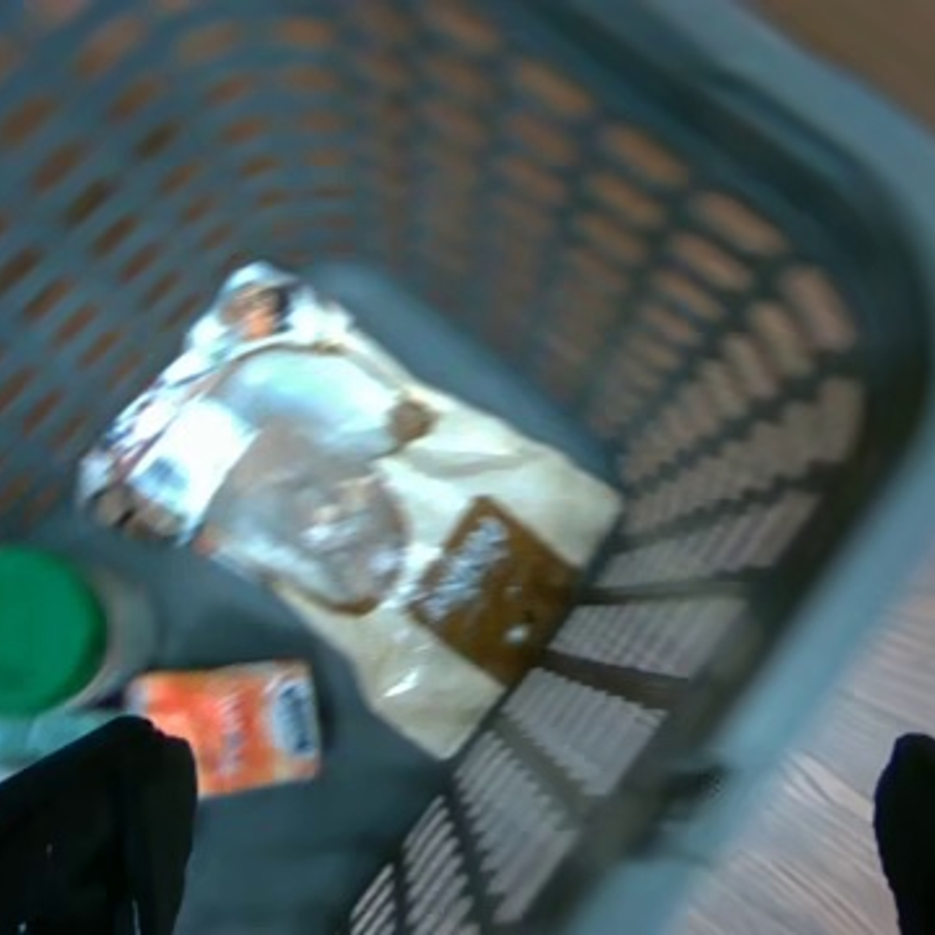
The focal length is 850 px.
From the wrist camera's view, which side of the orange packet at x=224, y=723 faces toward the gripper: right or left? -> right
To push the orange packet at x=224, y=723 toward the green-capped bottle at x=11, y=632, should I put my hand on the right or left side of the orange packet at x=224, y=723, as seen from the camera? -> right
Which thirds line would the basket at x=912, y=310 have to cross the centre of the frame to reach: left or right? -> left
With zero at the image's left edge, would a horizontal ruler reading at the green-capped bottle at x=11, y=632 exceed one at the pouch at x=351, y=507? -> no
